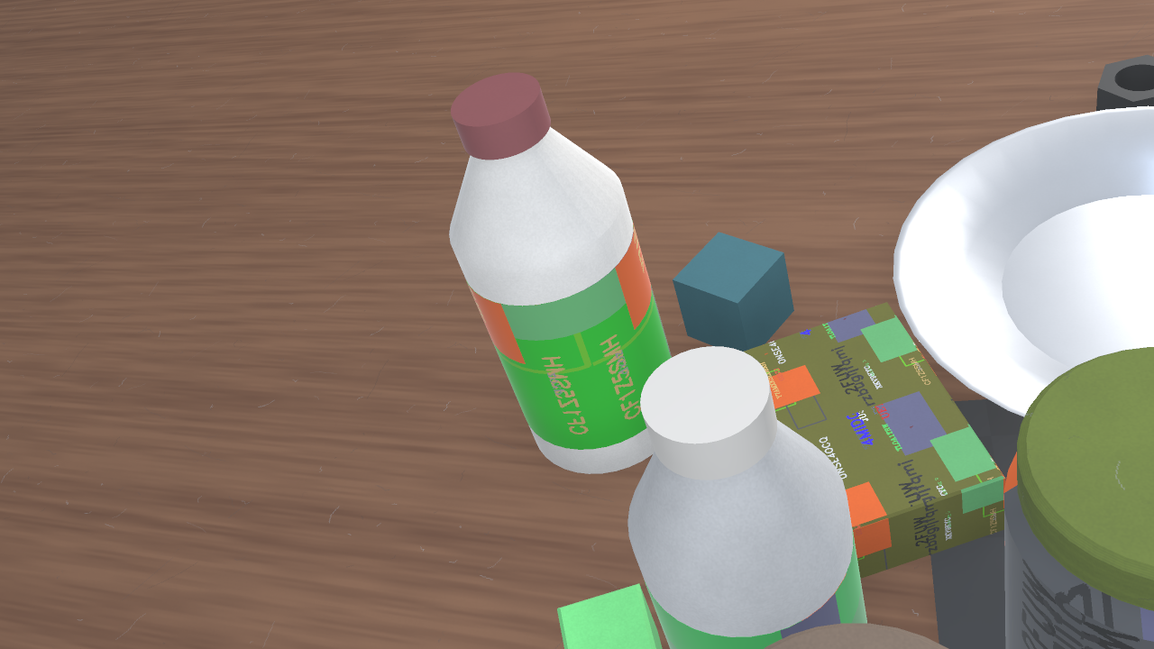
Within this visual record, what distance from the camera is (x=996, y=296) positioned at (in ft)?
1.470

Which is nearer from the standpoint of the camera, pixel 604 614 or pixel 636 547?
pixel 636 547

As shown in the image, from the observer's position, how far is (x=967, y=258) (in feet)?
1.510

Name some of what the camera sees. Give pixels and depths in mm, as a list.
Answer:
- box [886,436]: 383 mm

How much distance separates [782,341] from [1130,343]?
0.411 feet

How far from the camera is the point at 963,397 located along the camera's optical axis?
427 millimetres

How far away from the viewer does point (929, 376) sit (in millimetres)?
397

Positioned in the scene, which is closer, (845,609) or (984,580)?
(845,609)

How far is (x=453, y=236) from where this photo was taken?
1.289 feet

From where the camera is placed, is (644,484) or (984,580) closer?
(644,484)

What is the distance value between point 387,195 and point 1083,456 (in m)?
0.445

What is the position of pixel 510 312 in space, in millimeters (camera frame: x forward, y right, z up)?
(391, -23, 4)

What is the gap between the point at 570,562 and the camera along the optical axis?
41.8 cm

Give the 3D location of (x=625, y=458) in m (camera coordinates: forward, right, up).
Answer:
(0.440, 0.019, -0.052)

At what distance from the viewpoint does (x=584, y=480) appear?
1.458ft

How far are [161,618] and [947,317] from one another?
327 millimetres

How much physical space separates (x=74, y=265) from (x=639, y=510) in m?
0.488

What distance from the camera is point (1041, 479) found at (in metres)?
0.250
